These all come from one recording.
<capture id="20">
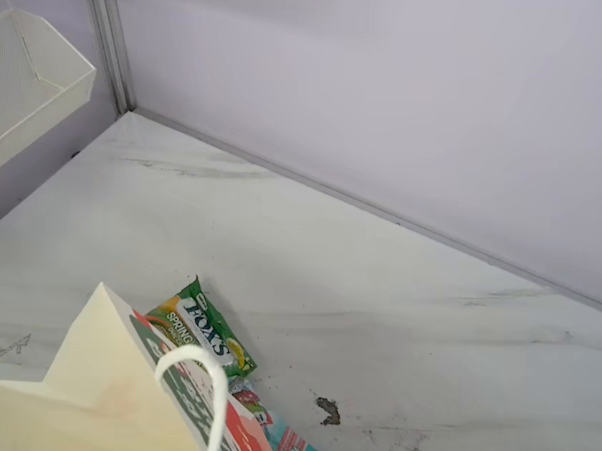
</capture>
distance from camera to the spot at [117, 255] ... 62.2 cm.
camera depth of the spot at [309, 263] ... 64.0 cm.
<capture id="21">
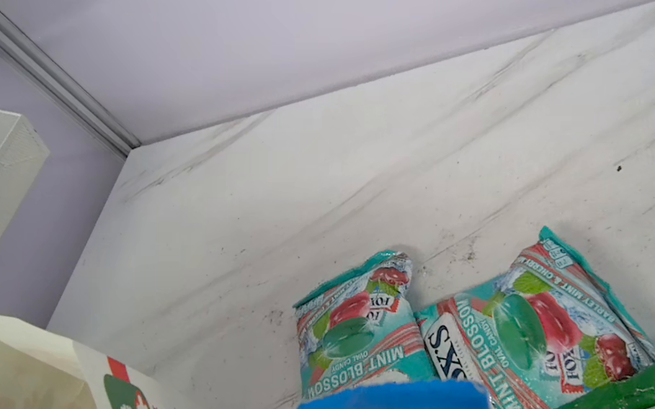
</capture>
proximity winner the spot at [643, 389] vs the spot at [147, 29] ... The spot at [643, 389].
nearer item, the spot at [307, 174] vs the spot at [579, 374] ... The spot at [579, 374].
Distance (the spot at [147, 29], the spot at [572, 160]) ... 57.9 cm.
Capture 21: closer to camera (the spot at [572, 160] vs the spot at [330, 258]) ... The spot at [572, 160].
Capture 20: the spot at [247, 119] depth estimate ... 74.9 cm.
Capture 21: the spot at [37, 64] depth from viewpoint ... 81.0 cm.
